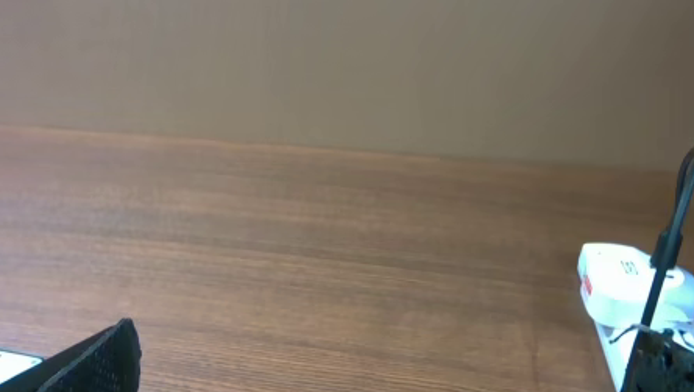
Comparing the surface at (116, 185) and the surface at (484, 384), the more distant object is the surface at (116, 185).
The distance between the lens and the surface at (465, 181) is 56 centimeters.
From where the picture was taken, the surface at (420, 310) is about 38 centimeters away.
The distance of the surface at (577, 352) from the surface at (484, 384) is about 7 centimeters.
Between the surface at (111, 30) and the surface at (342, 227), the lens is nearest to the surface at (342, 227).
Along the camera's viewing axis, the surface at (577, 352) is 34 centimeters out.
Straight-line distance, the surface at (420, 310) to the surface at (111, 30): 52 centimeters.
